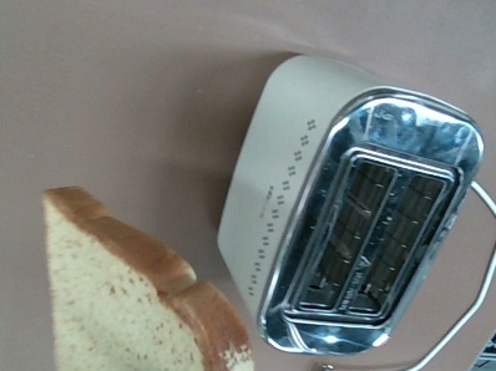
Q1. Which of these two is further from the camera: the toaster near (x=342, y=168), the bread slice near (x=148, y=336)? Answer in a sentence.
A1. Comparing the bread slice near (x=148, y=336) and the toaster near (x=342, y=168), the more distant object is the toaster.

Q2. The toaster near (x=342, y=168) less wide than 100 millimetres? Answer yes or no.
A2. no

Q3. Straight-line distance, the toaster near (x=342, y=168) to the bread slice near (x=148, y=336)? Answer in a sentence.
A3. As the crow flies, the toaster near (x=342, y=168) to the bread slice near (x=148, y=336) is 25 centimetres.

